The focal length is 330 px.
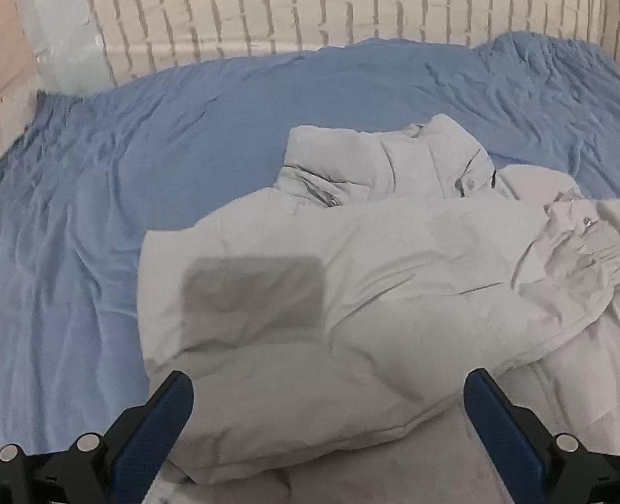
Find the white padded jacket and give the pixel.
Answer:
(380, 283)

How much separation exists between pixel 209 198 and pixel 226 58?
2.693 feet

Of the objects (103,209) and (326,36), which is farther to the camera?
(326,36)

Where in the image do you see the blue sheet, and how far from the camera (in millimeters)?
[59,240], 368 millimeters

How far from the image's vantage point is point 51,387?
218mm

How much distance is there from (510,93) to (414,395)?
699mm

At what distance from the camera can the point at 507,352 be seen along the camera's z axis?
16.7 centimetres

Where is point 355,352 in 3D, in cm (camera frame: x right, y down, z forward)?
(2.5, 5.6, 18.2)

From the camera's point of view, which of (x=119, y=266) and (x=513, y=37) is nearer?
(x=119, y=266)

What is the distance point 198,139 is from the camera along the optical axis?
1.675 feet

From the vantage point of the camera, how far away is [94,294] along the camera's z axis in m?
0.29

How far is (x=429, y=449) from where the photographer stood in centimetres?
13.8

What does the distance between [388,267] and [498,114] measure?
0.47m

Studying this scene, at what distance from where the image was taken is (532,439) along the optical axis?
0.189 feet

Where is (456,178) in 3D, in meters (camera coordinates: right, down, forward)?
(0.127, -0.067, 0.270)

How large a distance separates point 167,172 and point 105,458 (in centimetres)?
45.3

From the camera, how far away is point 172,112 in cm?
64.4

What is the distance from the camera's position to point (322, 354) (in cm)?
18.1

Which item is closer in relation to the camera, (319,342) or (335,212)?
(319,342)
